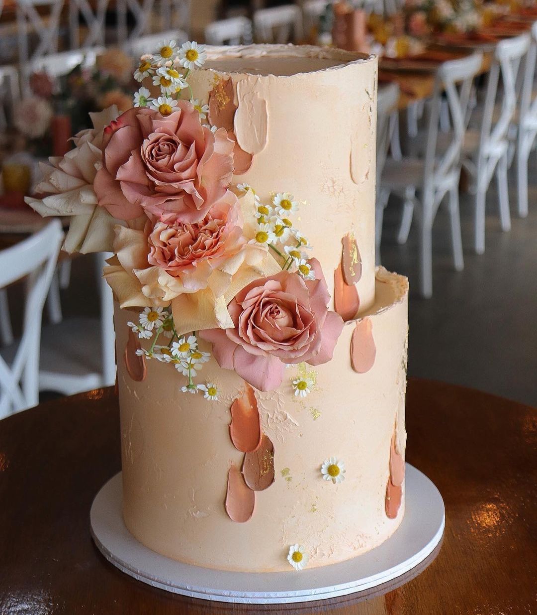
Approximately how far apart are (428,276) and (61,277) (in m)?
1.56

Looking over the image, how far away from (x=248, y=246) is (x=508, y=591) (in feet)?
1.38

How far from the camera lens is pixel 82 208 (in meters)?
0.76

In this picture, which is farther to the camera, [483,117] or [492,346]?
[483,117]

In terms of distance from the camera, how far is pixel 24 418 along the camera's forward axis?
3.83 feet

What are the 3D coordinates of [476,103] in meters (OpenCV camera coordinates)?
(1.35, -1.32, 5.52)

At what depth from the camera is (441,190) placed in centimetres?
372

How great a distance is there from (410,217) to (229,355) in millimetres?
3544

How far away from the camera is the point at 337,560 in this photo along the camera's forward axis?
87 cm

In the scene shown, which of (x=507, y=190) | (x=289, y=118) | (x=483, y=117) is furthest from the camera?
(x=507, y=190)

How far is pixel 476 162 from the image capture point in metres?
4.04

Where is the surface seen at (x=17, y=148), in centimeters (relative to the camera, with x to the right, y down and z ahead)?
(-74, -47, 252)

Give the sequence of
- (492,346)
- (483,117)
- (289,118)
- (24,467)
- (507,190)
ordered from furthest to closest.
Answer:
(507,190) > (483,117) > (492,346) > (24,467) > (289,118)

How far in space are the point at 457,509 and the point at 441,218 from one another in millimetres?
3750

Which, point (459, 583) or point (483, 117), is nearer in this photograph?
point (459, 583)

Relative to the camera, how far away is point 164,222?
2.34ft

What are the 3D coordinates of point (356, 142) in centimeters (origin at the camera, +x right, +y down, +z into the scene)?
(8, -16, 81)

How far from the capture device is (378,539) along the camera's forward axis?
2.95 ft

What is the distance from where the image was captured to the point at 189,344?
0.78 meters

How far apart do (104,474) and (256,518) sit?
275 millimetres

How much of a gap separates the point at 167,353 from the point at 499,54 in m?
3.38

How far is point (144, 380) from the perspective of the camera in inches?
33.3

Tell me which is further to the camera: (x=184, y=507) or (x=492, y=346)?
(x=492, y=346)
